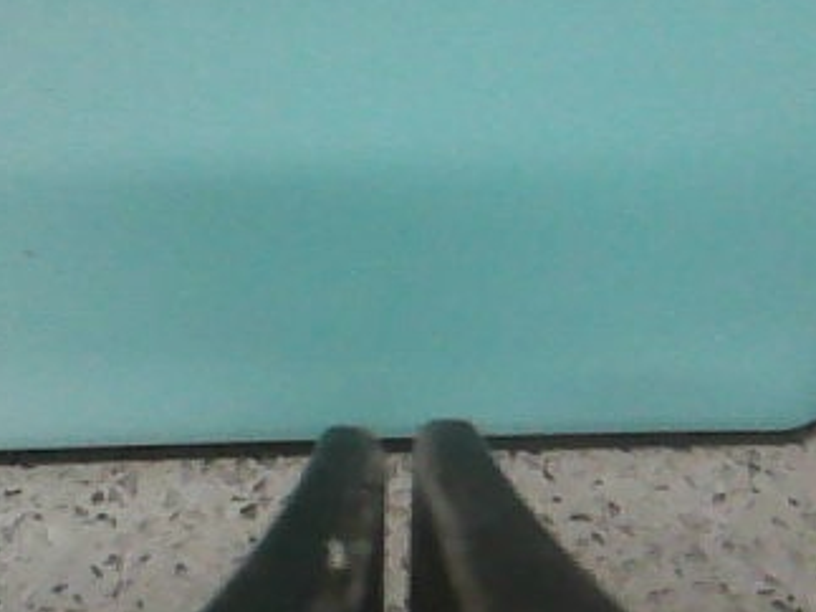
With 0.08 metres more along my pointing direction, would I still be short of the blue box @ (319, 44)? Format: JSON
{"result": false}
